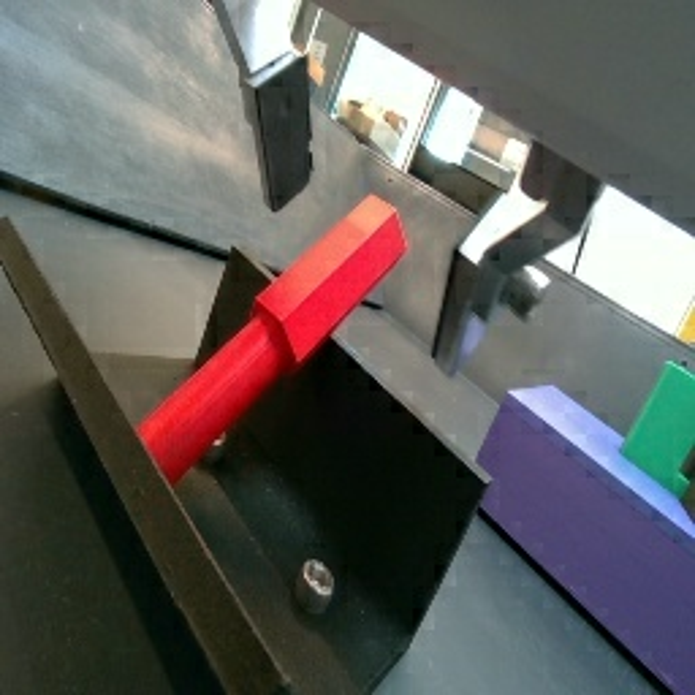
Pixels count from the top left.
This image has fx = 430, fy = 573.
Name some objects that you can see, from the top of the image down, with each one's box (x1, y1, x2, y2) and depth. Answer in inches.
- red plastic peg: [138, 195, 407, 483], 4.8 in
- black metal bracket: [0, 220, 489, 695], 5.6 in
- green block: [622, 361, 695, 497], 10.7 in
- purple block: [478, 386, 695, 695], 8.4 in
- silver metal bolt: [296, 559, 334, 614], 4.3 in

